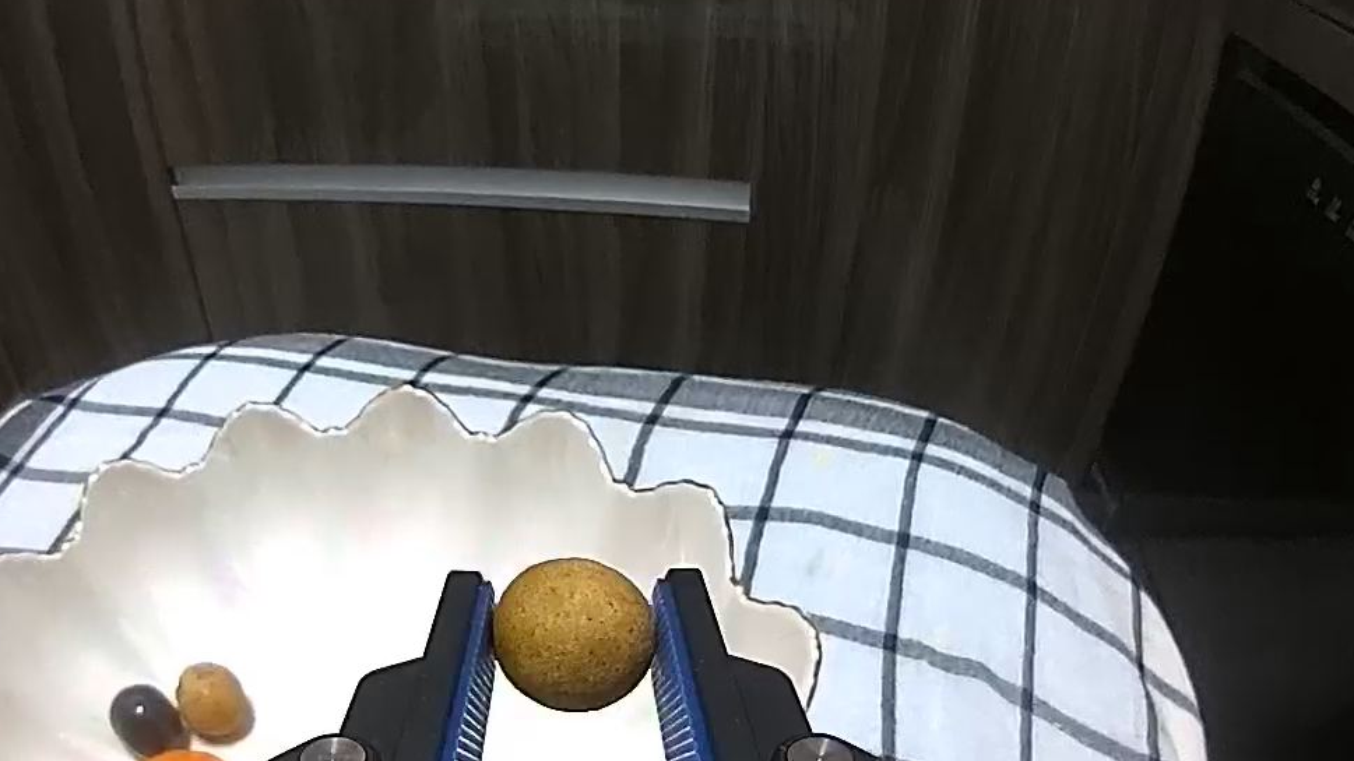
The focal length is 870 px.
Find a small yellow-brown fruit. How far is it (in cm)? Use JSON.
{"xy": [570, 626], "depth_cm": 10.3}
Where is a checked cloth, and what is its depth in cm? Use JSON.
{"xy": [996, 652], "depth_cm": 29.0}
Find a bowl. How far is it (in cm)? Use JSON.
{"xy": [298, 557], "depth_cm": 32.0}
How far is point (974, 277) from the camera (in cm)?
74.8
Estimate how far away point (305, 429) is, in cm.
32.4
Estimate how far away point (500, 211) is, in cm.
78.8
